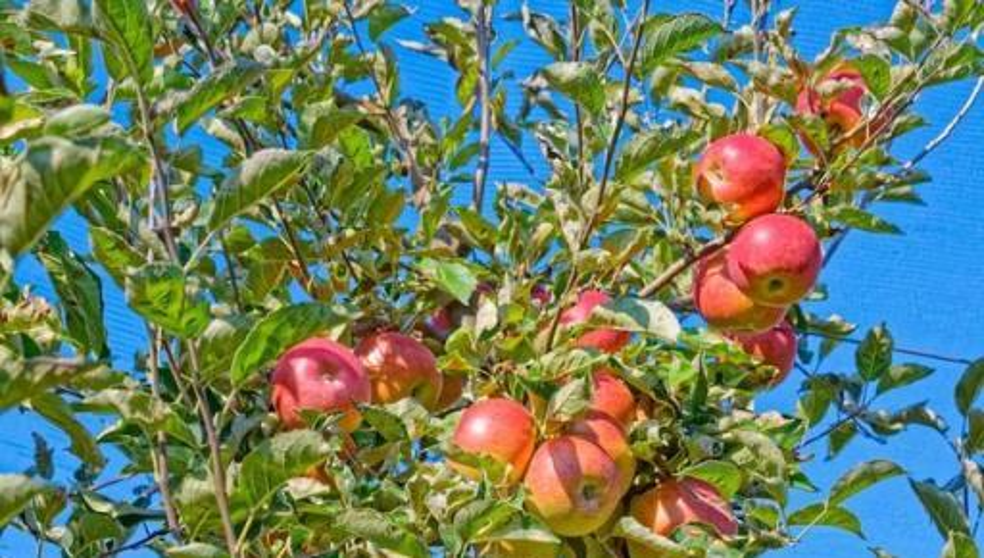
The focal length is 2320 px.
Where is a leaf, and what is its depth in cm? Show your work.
Pixel: (283, 335)
Edges: (229, 370), (341, 306)
Size in the image = √((341 − 229)² + (370 − 306)²) = 129 px
Real size ≈ 8.7 cm
Distance from the camera = focal length × real size ÷ size in the image = 2320 × 8.7 ÷ 129 = 156.5 cm
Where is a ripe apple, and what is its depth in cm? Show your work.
Pixel: (319, 381)
Edges: (271, 381), (368, 381)
Size in the image = 368 − 271 = 97 px
Real size ≈ 7.5 cm
Distance from the camera = focal length × real size ÷ size in the image = 2320 × 7.5 ÷ 97 = 179.4 cm
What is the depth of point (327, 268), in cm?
196.8
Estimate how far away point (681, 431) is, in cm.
177.3
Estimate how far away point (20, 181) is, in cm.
122.6
